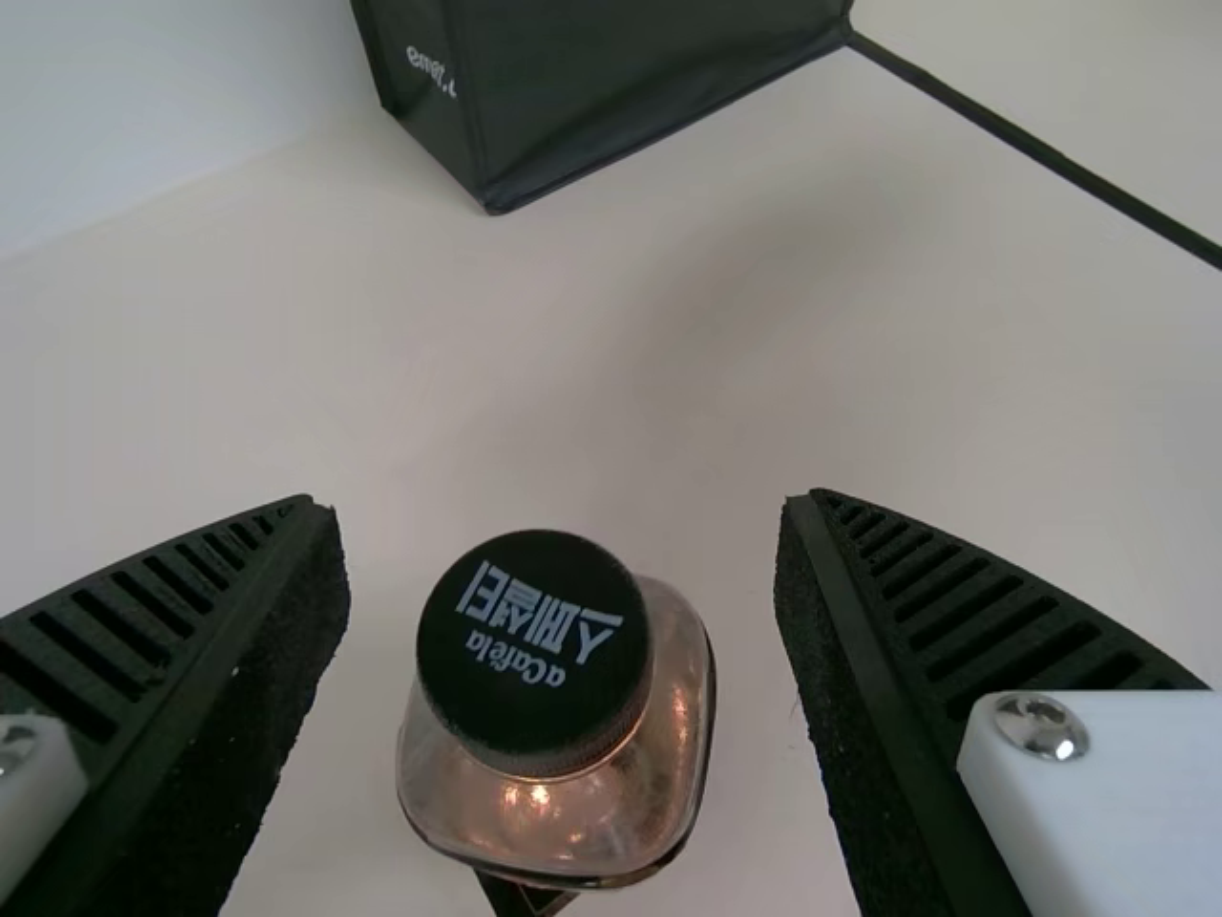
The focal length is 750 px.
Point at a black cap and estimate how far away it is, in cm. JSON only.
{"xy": [531, 639], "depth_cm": 11.8}
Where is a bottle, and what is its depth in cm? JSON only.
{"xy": [558, 730], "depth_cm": 11.1}
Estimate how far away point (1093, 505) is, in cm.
31.3
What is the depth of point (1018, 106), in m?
0.458
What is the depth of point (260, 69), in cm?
41.7
